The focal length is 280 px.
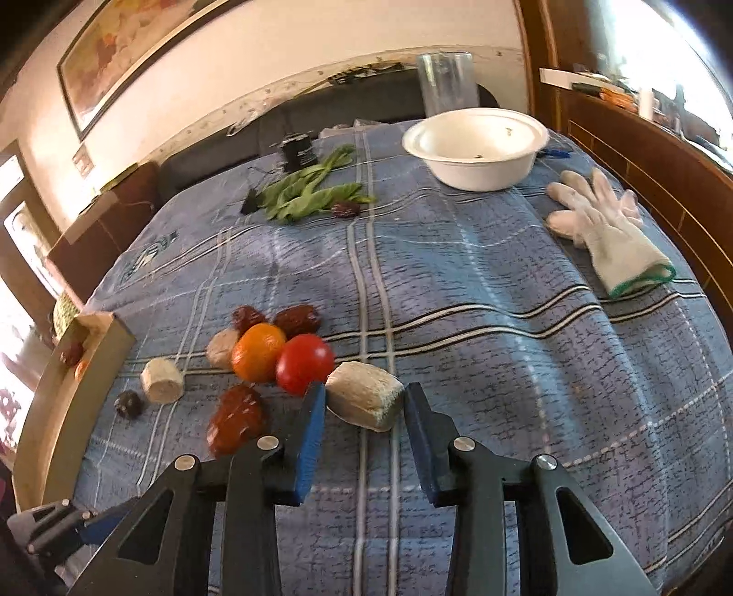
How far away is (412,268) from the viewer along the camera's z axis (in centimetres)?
16.8

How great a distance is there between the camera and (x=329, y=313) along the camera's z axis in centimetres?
18.2

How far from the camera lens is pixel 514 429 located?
0.350ft

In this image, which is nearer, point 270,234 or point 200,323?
point 200,323

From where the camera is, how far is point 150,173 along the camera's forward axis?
1283 millimetres

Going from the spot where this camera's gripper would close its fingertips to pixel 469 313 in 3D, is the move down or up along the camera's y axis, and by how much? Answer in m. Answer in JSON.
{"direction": "up", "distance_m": 0.038}

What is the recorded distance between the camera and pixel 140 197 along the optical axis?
1211 mm

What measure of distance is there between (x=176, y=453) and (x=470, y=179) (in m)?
0.316

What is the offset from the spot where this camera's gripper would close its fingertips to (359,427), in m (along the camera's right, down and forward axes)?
(-0.003, 0.018, 0.000)

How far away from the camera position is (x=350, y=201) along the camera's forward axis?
0.837ft

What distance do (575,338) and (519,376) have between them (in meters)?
0.042

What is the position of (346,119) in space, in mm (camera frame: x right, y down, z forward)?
(-67, -837, 988)

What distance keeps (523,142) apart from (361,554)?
13.78 inches

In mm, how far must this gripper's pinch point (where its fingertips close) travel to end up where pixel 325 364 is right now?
24

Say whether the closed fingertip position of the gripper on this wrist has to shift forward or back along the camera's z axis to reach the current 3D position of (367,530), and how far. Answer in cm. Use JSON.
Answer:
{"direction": "back", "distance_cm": 3.4}

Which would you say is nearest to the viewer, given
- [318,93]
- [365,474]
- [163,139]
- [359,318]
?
[365,474]

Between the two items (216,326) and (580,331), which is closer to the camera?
(580,331)

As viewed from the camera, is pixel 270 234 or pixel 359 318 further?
pixel 270 234

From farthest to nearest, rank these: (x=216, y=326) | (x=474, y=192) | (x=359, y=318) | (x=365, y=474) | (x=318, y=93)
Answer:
(x=318, y=93) > (x=474, y=192) > (x=216, y=326) > (x=359, y=318) > (x=365, y=474)

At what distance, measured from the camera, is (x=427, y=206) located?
224 mm

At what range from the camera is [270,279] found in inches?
8.74

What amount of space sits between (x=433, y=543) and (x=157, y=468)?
0.172 metres

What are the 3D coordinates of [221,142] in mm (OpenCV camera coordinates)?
(-712, -876, 1096)

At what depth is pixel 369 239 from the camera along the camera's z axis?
0.192 metres

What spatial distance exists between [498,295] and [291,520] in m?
0.167

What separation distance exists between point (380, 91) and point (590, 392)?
127.4 centimetres

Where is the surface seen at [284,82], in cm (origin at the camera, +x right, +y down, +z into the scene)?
(-39.8, -119.2, 102.6)
